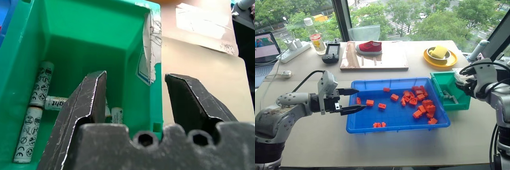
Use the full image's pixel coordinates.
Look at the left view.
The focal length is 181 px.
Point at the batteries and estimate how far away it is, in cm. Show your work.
Location: (35, 118)
Edge pixels: (21, 162), (35, 107)
Size in pixels = √((35 - 21)² + (162 - 107)²) = 57 px
True size ≈ 4.5 cm
Depth = focal length × true size / size in pixels = 181 × 4.5 / 57 = 14.3 cm
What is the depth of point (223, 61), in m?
0.286
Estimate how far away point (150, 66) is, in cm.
13.8
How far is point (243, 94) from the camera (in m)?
0.269
